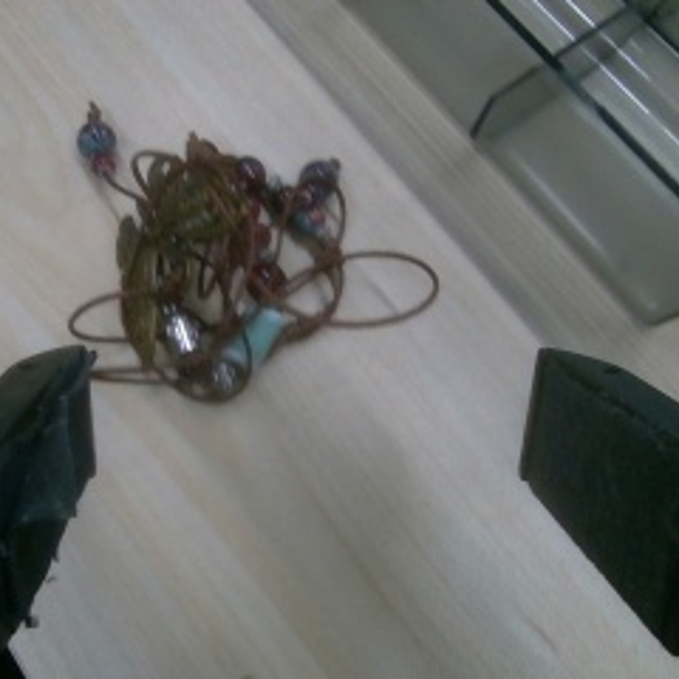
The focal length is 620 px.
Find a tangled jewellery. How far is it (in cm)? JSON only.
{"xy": [224, 222], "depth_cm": 13.9}
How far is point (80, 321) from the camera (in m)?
0.15
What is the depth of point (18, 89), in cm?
16.7
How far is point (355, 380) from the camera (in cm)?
14.5
